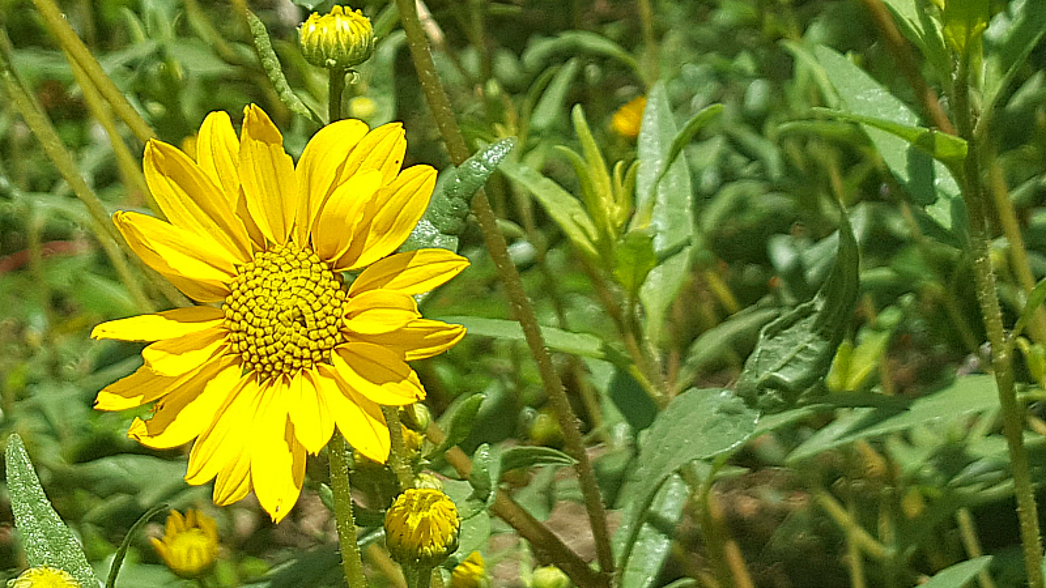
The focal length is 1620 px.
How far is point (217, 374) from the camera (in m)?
0.225
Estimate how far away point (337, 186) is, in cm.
22.1
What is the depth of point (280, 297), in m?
0.224
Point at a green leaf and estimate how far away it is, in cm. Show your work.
Pixel: (663, 208)
Edges: (658, 339), (660, 82)
Size in pixels = √((660 - 658)² + (339 - 82)²) = 257 px
Actual size ≈ 4.7 cm
Distance from the camera = focal length · actual size / size in pixels = 1620 · 4.7 / 257 = 29.6 cm
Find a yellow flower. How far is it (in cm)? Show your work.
Pixel: (280, 302)
Edges: (221, 502), (327, 126)
Size in pixels = √((327 - 221)² + (502 - 126)²) = 391 px
Actual size ≈ 5.3 cm
Distance from the camera = focal length · actual size / size in pixels = 1620 · 5.3 / 391 = 22.0 cm
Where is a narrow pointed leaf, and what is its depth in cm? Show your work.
Pixel: (804, 337)
Edges: (757, 405), (857, 243)
Size in pixels = √((857 - 757)² + (405 - 243)²) = 190 px
Actual size ≈ 3.0 cm
Distance from the camera = focal length · actual size / size in pixels = 1620 · 3.0 / 190 = 25.6 cm
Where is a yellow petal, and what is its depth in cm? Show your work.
Pixel: (275, 452)
Edges: (272, 380), (277, 522)
Size in pixels = √((277 - 272)² + (522 - 380)²) = 142 px
Actual size ≈ 1.9 cm
Distance from the camera = focal length · actual size / size in pixels = 1620 · 1.9 / 142 = 21.7 cm
